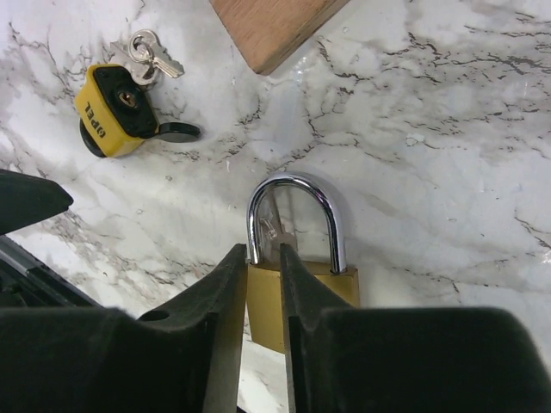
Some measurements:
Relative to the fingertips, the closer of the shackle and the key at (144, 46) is the shackle.
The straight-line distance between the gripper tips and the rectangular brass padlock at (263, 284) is 42 mm.
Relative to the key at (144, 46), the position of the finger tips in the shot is lower.
